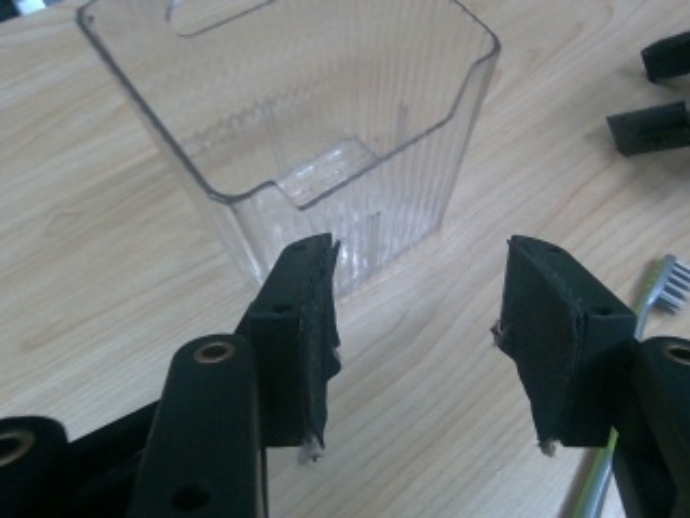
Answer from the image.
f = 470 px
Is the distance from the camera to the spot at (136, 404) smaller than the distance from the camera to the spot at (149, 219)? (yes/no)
Yes
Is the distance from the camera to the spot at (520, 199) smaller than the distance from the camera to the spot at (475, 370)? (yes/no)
No
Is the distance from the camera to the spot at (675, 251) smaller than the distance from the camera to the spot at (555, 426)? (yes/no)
No
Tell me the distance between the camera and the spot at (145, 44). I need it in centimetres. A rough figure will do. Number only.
17
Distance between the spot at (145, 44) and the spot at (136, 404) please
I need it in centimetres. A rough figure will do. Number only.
14
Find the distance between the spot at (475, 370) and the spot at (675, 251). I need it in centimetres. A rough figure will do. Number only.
13
